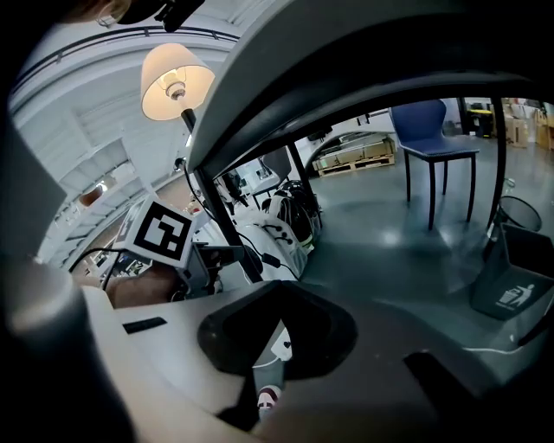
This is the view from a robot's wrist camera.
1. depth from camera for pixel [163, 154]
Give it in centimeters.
about 294.6 centimeters
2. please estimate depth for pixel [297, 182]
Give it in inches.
about 42.2 inches
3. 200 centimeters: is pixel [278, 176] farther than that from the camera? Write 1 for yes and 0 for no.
0
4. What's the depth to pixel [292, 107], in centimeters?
about 11.8 centimeters
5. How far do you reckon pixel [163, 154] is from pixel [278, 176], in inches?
about 167.6 inches
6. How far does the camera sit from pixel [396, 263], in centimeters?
about 50.7 centimeters
